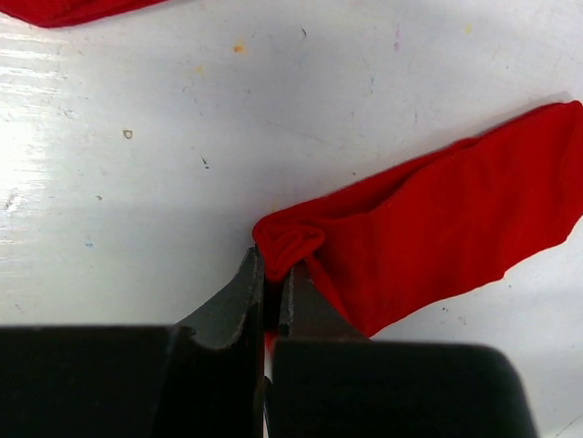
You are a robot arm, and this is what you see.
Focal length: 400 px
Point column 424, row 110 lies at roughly 15.7cm from the camera.
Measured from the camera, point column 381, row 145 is 15.7cm away.
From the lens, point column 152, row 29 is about 11.3cm away.
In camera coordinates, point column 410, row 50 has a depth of 14.4cm.
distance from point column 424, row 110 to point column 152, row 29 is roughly 10.3cm
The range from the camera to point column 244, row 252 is 15.6cm.
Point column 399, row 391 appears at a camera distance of 3.1cm.
